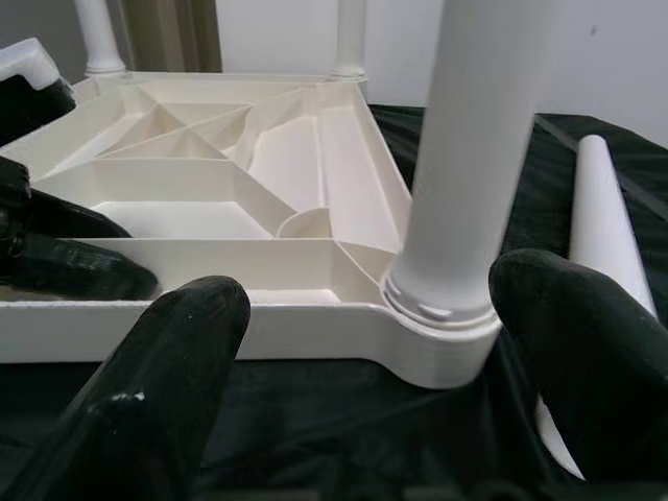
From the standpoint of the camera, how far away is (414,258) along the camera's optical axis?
0.16m

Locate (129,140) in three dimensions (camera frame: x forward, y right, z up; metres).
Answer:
(0.380, -0.187, 0.096)

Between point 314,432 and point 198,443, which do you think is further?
point 314,432

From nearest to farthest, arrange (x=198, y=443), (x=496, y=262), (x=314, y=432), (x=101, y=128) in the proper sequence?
(x=198, y=443), (x=496, y=262), (x=314, y=432), (x=101, y=128)

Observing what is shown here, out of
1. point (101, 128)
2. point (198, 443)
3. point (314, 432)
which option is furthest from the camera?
point (101, 128)

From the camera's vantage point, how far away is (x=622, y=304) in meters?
0.07

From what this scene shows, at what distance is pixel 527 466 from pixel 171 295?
0.14m

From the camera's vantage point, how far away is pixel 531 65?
11.7cm

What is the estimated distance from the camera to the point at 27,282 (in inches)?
7.10

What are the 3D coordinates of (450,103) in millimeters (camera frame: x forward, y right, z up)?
(127, 35, 43)

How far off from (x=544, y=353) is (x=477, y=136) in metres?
0.07

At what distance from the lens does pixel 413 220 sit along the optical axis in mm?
157

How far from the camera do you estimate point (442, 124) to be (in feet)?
0.43

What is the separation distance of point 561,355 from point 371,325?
0.11m

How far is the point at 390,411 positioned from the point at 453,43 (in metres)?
0.13

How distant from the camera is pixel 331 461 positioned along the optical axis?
0.481 ft

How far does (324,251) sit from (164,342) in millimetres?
145

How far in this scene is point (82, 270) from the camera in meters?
0.19

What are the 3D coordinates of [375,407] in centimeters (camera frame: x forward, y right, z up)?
(16.9, 1.6, -6.6)

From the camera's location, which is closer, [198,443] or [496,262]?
[198,443]

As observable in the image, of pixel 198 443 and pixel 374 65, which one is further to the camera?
pixel 374 65

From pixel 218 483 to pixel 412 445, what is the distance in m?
0.07

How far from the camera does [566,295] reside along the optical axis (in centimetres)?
7.3
